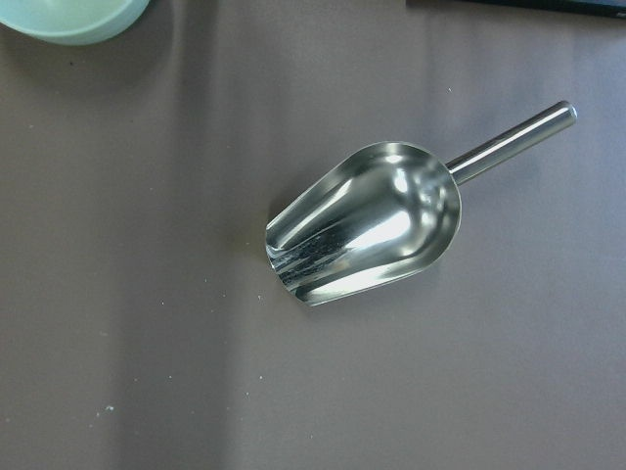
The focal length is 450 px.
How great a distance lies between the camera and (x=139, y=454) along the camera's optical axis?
0.350 metres

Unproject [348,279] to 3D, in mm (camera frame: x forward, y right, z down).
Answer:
(336, 26, 34)

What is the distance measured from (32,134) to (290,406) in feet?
0.961

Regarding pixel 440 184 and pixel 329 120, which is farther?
pixel 329 120

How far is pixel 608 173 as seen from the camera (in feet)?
1.194

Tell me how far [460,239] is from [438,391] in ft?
0.398

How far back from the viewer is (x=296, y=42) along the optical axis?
1.177ft

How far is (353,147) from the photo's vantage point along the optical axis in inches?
14.18

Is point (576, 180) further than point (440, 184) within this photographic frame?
Yes

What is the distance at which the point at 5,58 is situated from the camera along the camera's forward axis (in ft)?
1.155

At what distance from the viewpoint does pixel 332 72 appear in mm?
359

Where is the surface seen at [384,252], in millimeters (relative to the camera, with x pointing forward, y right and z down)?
(331, 52, 14)

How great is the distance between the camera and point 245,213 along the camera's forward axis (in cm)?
35.5

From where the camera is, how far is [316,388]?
1.164 feet

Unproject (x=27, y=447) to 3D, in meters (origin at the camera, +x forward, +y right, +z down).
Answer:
(0.348, -0.222, 0.166)

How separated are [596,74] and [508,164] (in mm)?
103

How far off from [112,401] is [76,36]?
268 millimetres

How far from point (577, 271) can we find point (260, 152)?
27.0 centimetres

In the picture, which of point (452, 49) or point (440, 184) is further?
point (452, 49)

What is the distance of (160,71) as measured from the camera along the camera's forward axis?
0.355m

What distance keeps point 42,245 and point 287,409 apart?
0.752 feet
